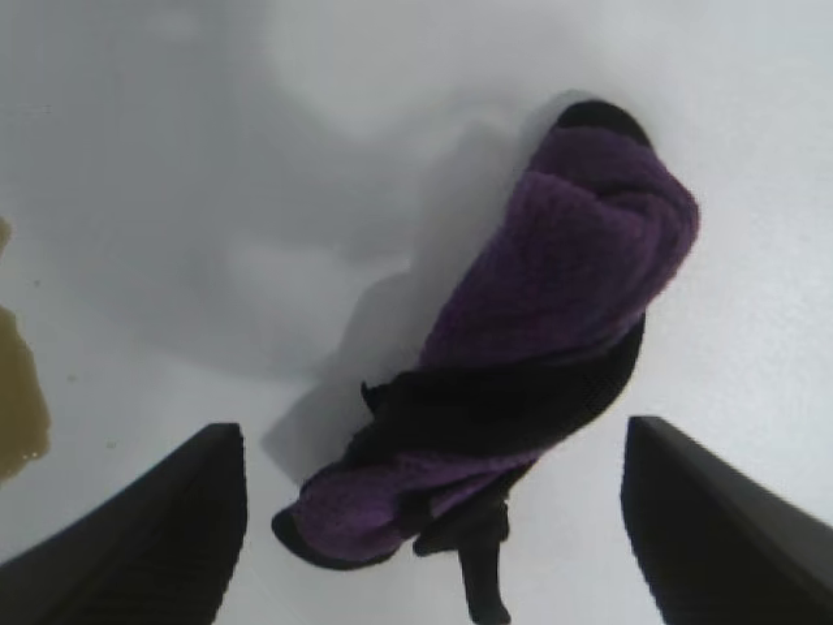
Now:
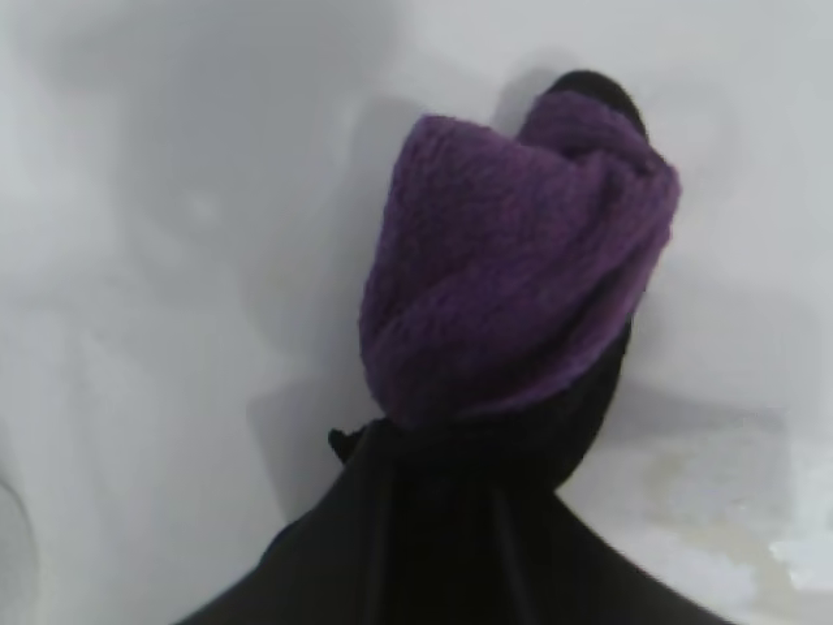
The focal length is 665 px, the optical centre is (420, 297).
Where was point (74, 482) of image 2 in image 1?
out of view
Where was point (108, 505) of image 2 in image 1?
out of view
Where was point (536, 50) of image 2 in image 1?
out of view
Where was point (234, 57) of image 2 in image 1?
out of view
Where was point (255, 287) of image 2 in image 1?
out of view
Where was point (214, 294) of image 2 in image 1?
out of view
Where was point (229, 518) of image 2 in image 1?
out of view
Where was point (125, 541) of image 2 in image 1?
out of view
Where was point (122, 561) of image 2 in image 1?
out of view
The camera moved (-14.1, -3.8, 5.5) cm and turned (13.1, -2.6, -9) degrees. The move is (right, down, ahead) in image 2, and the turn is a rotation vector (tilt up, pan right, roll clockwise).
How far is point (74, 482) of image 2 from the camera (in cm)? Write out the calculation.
Match in image 1: out of view, so can't triangulate
Depth by eye ~ 15.8 cm
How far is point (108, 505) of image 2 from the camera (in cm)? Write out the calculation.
Match in image 1: out of view, so can't triangulate
Depth by eye ~ 15.7 cm
